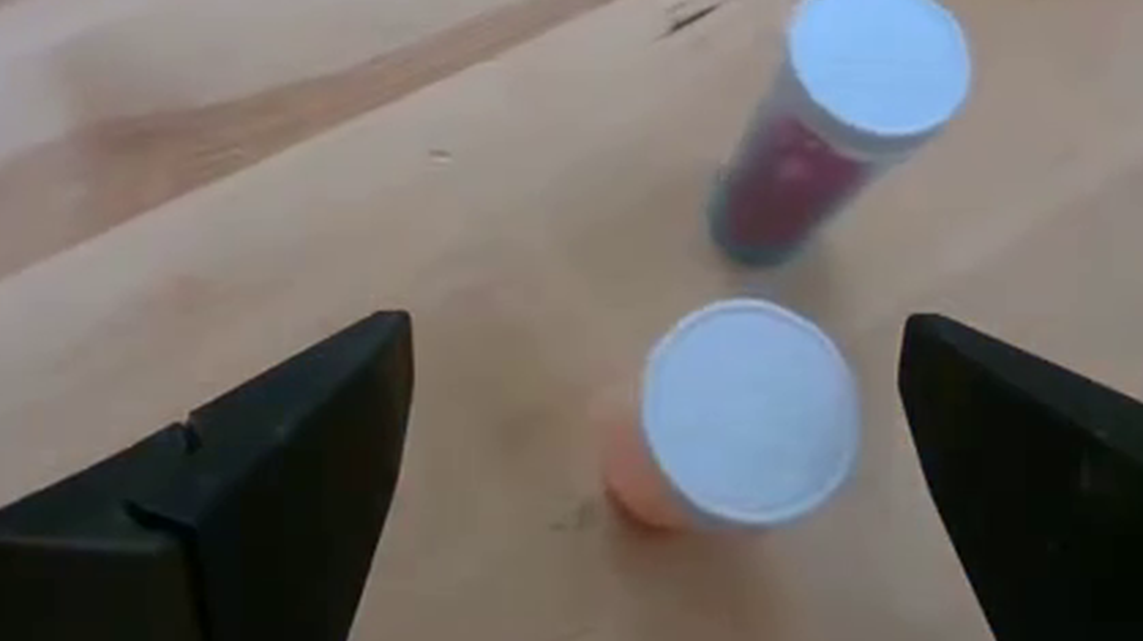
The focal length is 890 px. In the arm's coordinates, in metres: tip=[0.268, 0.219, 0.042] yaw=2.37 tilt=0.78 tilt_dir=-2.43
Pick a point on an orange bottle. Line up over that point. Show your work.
Orange bottle: pixel (732, 421)
Where the gripper would land: (676, 357)
Offset right in the image ≈ 0.006 m
Offset up in the image ≈ -0.009 m
Image right, in the arm's axes = (cos(yaw), sin(yaw)) = (cos(2.37), sin(2.37)) = (-0.717, 0.697)
Image up, in the arm's axes = (-sin(yaw), cos(yaw)) = (-0.697, -0.717)
Move = offset right · image right + offset up · image up = 0.006 · (-0.717, 0.697) + (-0.009) · (-0.697, -0.717) = (0.002, 0.011) m
Target = tip + move = (0.268, 0.219) + (0.002, 0.011) = (0.270, 0.230) m
Distance to move = √(0.002² + 0.011²) = 0.011 m
Already lined up (within 0.02 m)? 0.011 < 0.02, so yes
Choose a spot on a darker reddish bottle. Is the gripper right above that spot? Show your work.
Darker reddish bottle: pixel (836, 115)
Where the gripper would land: (676, 357)
Offset right in the image ≈ 0.023 m
Offset up in the image ≈ 0.032 m
Image right, in the arm's axes = (cos(yaw), sin(yaw)) = (cos(2.37), sin(2.37)) = (-0.717, 0.697)
Image up, in the arm's axes = (-sin(yaw), cos(yaw)) = (-0.697, -0.717)
Move = offset right · image right + offset up · image up = 0.023 · (-0.717, 0.697) + 0.032 · (-0.697, -0.717) = (-0.039, -0.007) m
Target = tip + move = (0.268, 0.219) + (-0.039, -0.007) = (0.229, 0.212) m
Distance to move = √((-0.039)² + (-0.007)²) = 0.040 m
Lined up (within 0.02 m)? 0.040 ≥ 0.02, so no
